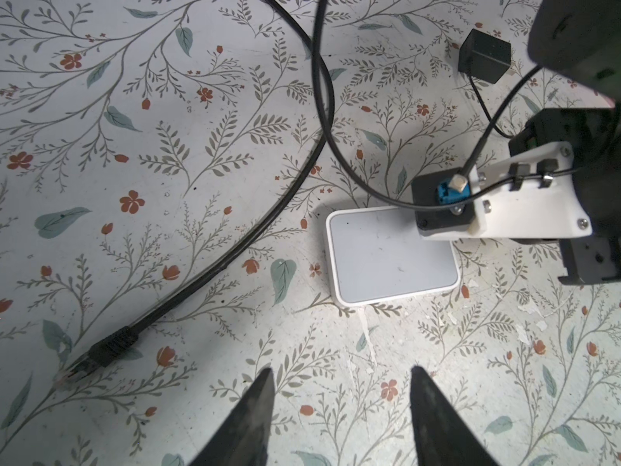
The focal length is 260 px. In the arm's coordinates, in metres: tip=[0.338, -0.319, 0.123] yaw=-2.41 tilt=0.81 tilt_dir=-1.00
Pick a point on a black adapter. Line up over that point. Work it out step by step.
Black adapter: pixel (485, 57)
Going straight down, the gripper lands at: (315, 357)
Gap right in the picture ~ 0.174 m
Gap up in the picture ~ 0.276 m
Picture right, in the arm's axes = (cos(yaw), sin(yaw)) = (cos(-2.41), sin(-2.41)) = (-0.744, -0.668)
Picture up, in the arm's axes = (-sin(yaw), cos(yaw)) = (0.668, -0.744)
Move = gap right * picture right + gap up * picture up = 0.174 * (-0.744, -0.668) + 0.276 * (0.668, -0.744) = (0.055, -0.322) m
New position = tip + move = (0.338, -0.319) + (0.055, -0.322) = (0.393, -0.641) m
Distance to move = sqrt(0.055**2 + (-0.322)**2) = 0.327 m
Lined up already (within 0.02 m)? 0.327 >= 0.02, so no
